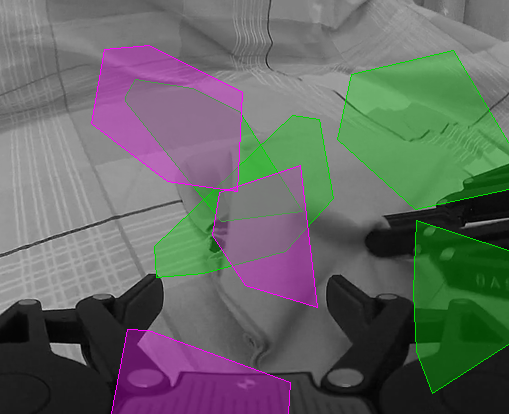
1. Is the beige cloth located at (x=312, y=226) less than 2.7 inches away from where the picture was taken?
Nope.
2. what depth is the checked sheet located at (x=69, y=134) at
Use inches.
12 inches.
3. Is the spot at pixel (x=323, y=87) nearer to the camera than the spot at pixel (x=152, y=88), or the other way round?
The spot at pixel (x=152, y=88).
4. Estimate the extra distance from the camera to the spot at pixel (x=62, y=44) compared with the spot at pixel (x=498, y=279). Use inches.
7 inches.
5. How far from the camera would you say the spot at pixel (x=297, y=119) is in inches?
14 inches.
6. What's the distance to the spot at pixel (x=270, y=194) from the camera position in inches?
7 inches.
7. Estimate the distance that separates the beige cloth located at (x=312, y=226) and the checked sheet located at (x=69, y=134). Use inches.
10 inches.
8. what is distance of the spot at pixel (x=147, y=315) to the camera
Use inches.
5 inches.
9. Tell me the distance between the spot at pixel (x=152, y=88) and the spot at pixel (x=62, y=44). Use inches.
5 inches.
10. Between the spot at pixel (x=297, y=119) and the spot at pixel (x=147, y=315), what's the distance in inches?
12 inches.
